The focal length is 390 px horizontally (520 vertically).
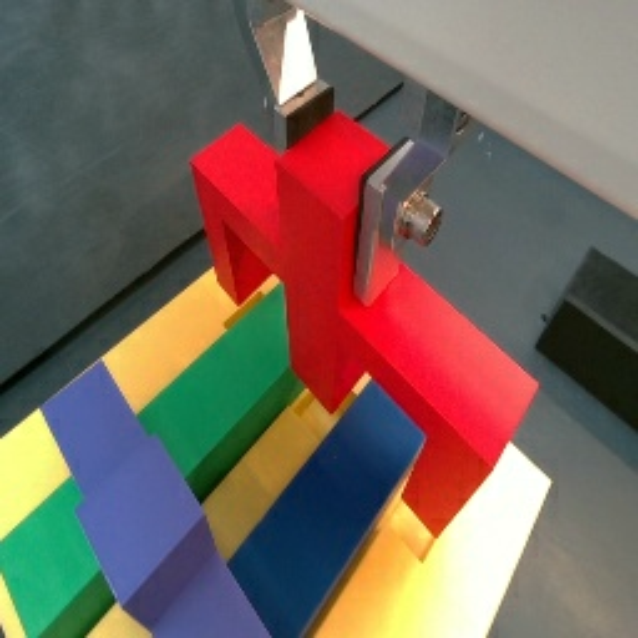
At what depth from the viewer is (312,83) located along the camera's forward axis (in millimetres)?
132

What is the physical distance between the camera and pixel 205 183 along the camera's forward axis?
176mm

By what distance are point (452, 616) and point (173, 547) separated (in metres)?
0.137

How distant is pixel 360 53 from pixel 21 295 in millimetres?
405

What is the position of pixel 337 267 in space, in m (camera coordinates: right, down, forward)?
(0.008, -0.013, 0.127)

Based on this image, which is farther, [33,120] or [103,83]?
[103,83]

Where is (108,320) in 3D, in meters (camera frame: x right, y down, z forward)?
(-0.167, -0.001, 0.319)

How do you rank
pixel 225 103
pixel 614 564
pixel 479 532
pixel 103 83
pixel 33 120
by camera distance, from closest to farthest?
pixel 479 532 < pixel 614 564 < pixel 33 120 < pixel 103 83 < pixel 225 103

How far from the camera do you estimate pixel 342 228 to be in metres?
0.115

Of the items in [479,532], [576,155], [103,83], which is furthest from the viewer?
[103,83]

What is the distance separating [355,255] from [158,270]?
0.267 metres

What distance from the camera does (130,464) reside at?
0.131m

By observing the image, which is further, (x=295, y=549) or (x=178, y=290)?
(x=178, y=290)

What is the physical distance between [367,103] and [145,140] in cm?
27.5

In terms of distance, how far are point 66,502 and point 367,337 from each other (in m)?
0.144

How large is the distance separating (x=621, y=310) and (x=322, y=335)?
0.317 metres

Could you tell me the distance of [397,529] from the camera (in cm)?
21.9

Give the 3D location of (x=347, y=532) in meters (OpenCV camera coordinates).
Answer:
(0.016, 0.070, 0.173)

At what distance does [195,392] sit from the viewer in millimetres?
200

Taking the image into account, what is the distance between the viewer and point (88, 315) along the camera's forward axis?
0.310 m

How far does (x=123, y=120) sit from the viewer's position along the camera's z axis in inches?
12.69

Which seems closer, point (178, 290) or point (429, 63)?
point (429, 63)

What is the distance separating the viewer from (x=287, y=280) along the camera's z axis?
15.9 cm
